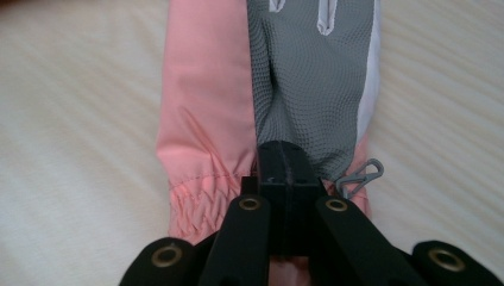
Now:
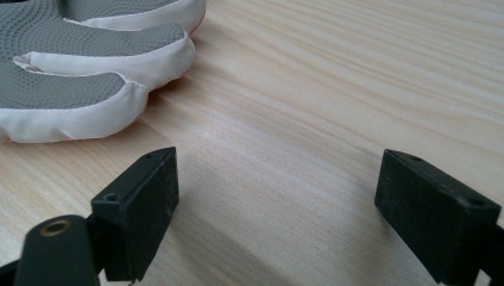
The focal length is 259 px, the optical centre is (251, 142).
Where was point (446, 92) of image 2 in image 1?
[415, 194]
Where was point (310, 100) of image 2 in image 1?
hidden
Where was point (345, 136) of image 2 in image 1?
hidden
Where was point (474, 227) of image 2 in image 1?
on the gripper
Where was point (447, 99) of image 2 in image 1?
[414, 203]
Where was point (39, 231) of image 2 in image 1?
on the gripper
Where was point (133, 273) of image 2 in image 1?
on the gripper
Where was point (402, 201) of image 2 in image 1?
on the gripper
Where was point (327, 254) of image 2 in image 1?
out of view
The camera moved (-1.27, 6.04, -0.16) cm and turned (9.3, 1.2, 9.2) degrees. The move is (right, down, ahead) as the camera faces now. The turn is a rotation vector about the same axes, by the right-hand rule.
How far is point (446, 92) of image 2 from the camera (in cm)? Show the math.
Same point in image 1: (415, 194)
Lens distortion: small
Corrected for the turn = (415, 194) rotated by (-9.3, -1.2, -9.2) degrees = (423, 211)
Disparity in y = 211 − 92 = 119 px
Pixels from centre = 211 − 142 = 69 px
Depth = (focal length × move down − pixels from centre × move ahead) / disparity = (259 × 6.04 − 69 × (-0.16)) / 119 = (1564.36 − (-11.04)) / 119 = 1575.4 / 119 = 13.2 cm
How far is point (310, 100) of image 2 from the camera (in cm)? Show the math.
Same point in image 1: hidden, so can't triangulate
Estimated depth ≈ 12.9 cm
